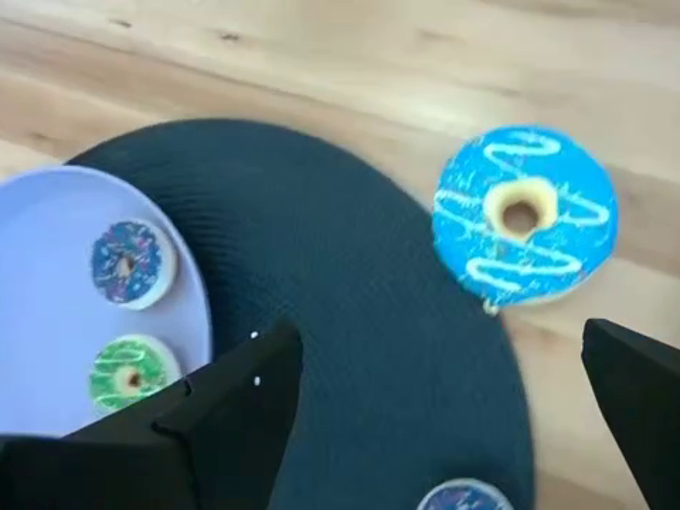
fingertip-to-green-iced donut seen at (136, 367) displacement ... 0.15 m left, 0.08 m down, 0.11 m forward.
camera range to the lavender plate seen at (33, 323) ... 0.27 m.
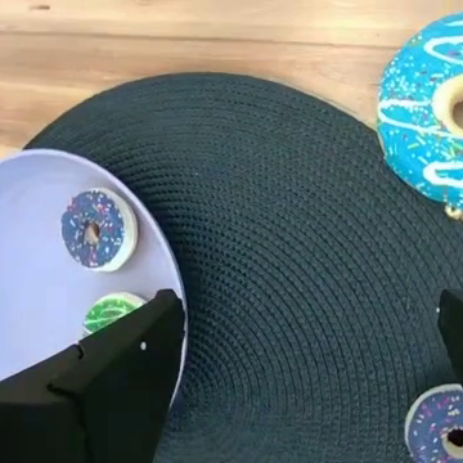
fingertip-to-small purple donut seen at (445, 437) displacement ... 0.07 m right, 0.11 m down, 0.06 m forward.
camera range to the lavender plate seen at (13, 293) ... 0.28 m.
